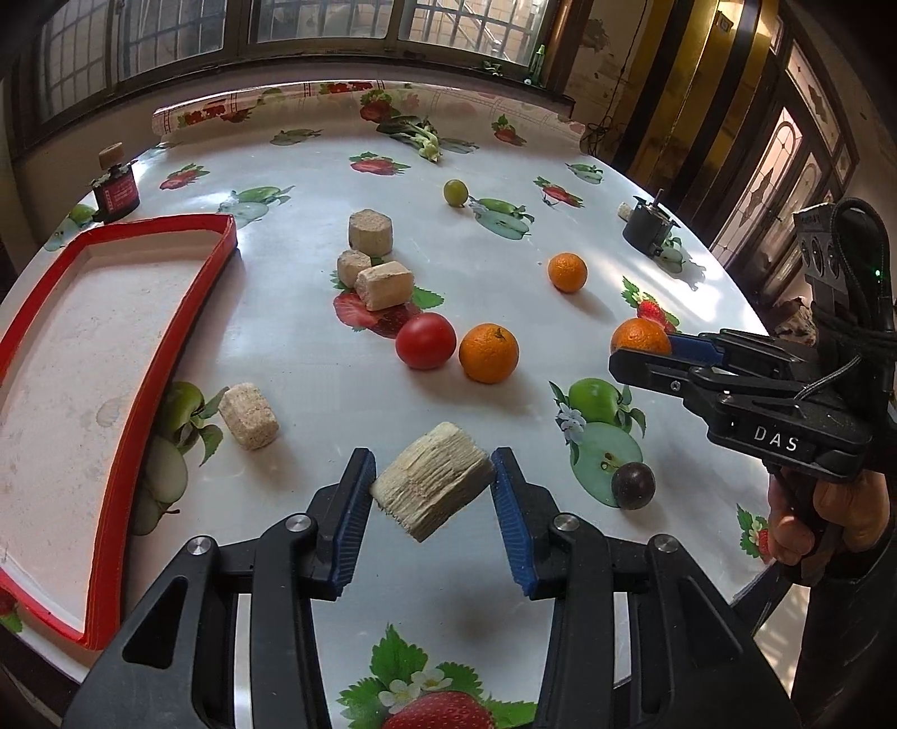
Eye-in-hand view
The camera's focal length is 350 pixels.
Query: I need to know whether the orange at <487, 353> is too wide for fingers that open to 0.01 m. Is it?
[A] No
[B] Yes
Result: B
Query: how far and which way, in camera directions (left/right, up/down, forward/back), is the beige cut chunk at <440, 471> from the orange at <487, 353>?
[A] 0.028 m to the right; 0.041 m down; 0.081 m back
[B] 0.028 m to the right; 0.041 m up; 0.081 m back
[C] 0.028 m to the left; 0.041 m down; 0.081 m back
[D] 0.028 m to the left; 0.041 m up; 0.081 m back
Result: C
Query: Is the beige cut chunk wider than a width of 0.061 m?
[A] Yes
[B] No
Result: B
